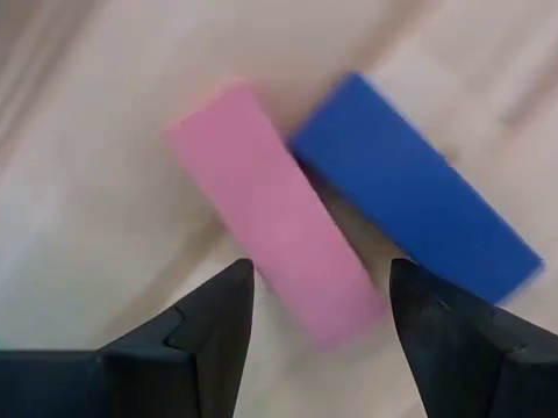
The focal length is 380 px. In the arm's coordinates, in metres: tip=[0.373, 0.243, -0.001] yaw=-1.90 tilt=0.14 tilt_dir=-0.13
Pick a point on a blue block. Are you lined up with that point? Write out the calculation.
Blue block: pixel (412, 203)
Spot straight below the gripper: (326, 277)
Gap right in the image ≈ 0.020 m
Gap up in the image ≈ 0.025 m
Image right, in the arm's axes = (cos(yaw), sin(yaw)) = (cos(-1.90), sin(-1.90)) = (-0.323, -0.946)
Image up, in the arm's axes = (-sin(yaw), cos(yaw)) = (0.946, -0.323)
Move = gap right × image right + gap up × image up = 0.020 × (-0.323, -0.946) + 0.025 × (0.946, -0.323) = (0.017, -0.027) m
Target = tip + move = (0.373, 0.243) + (0.017, -0.027) = (0.390, 0.216) m
Length of the move = √(0.017² + (-0.027)²) = 0.032 m
Lined up (within 0.02 m)? 0.032 ≥ 0.02, so no
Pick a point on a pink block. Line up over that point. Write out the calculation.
Pink block: pixel (266, 209)
Spot straight below the gripper: (326, 277)
Gap right in the image ≈ -0.016 m
Gap up in the image ≈ 0.023 m
Image right, in the arm's axes = (cos(yaw), sin(yaw)) = (cos(-1.90), sin(-1.90)) = (-0.323, -0.946)
Image up, in the arm's axes = (-sin(yaw), cos(yaw)) = (0.946, -0.323)
Move = gap right × image right + gap up × image up = -0.016 × (-0.323, -0.946) + 0.023 × (0.946, -0.323) = (0.027, 0.008) m
Target = tip + move = (0.373, 0.243) + (0.027, 0.008) = (0.400, 0.251) m
Length of the move = √(0.027² + 0.008²) = 0.028 m
Lined up before moving (within 0.02 m)? 0.028 ≥ 0.02, so no
